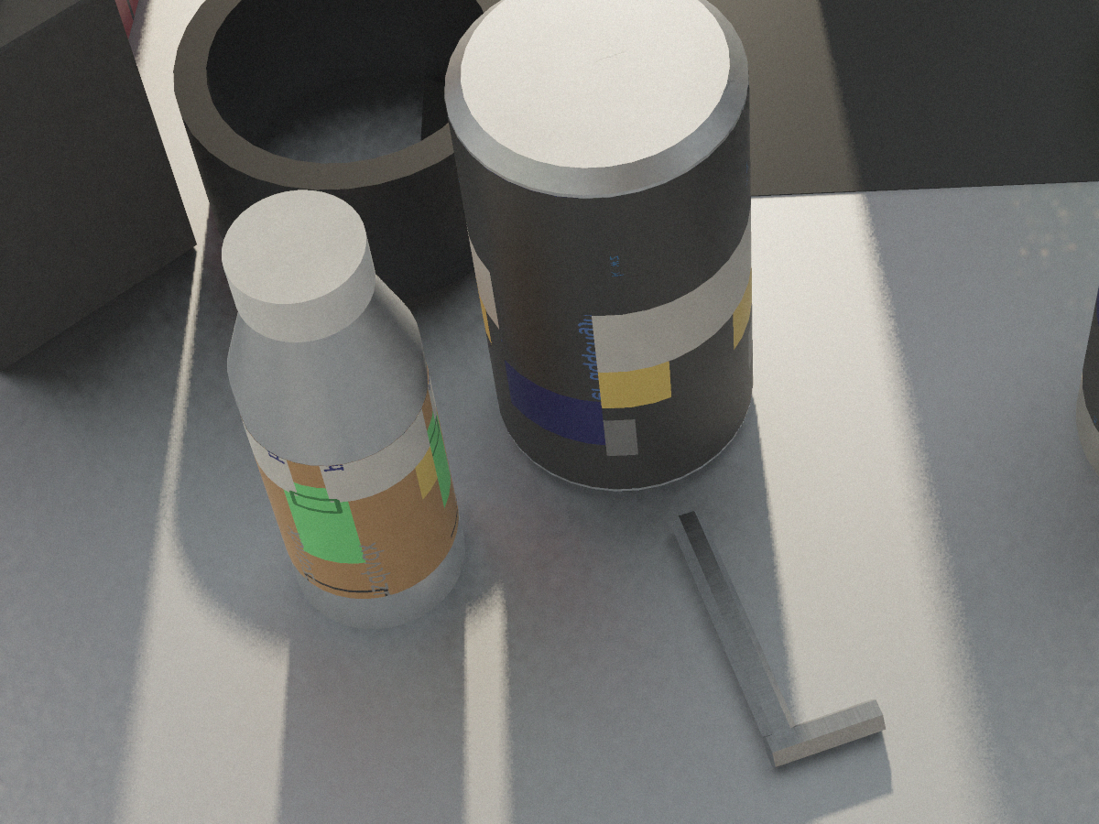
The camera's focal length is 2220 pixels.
Seen from the camera, of the bottle located at (x=340, y=413) and point (x=451, y=415) the further one is point (x=451, y=415).
Looking at point (x=589, y=563) and the can located at (x=610, y=230), the one further back is point (x=589, y=563).
Relative to the camera, the hex key located at (x=755, y=664) sits at a depth of 521 mm.
By my estimate, point (x=432, y=236) is 584 mm from the camera.
Looking through the camera, point (x=256, y=45) is about 618 mm away.
Along the camera's viewing axis, point (x=1097, y=546) is 540 mm out.
